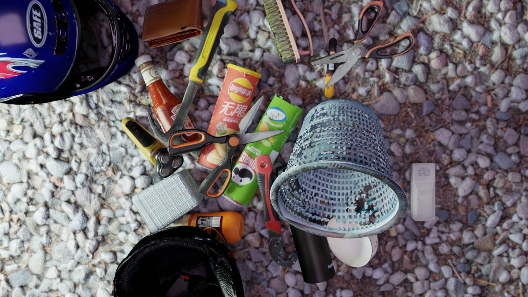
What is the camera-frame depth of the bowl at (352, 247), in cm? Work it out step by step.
Opposite edges: (327, 225), (378, 245)
Actual size across the line of sight ~ 11.3 cm
Apparent size = sqrt((378 - 327)**2 + (245 - 225)**2) = 55 px
Focal length ~ 380 px
Distance = focal length * actual size / apparent size = 380 * 11.3 / 55 = 78.1 cm
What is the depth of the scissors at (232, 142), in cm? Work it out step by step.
Opposite edges: (199, 192), (283, 130)
Actual size across the line of sight ~ 20.2 cm
Apparent size = sqrt((283 - 199)**2 + (192 - 130)**2) = 104 px
Distance = focal length * actual size / apparent size = 380 * 20.2 / 104 = 73.8 cm
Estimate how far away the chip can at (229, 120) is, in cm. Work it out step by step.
Opposite edges: (244, 68), (212, 169)
Actual size across the line of sight ~ 21.8 cm
Apparent size = sqrt((244 - 212)**2 + (169 - 68)**2) = 106 px
Distance = focal length * actual size / apparent size = 380 * 21.8 / 106 = 78.2 cm
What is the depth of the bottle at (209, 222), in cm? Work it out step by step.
Opposite edges: (178, 218), (241, 238)
Actual size across the line of sight ~ 14.1 cm
Apparent size = sqrt((241 - 178)**2 + (238 - 218)**2) = 66 px
Distance = focal length * actual size / apparent size = 380 * 14.1 / 66 = 81.2 cm
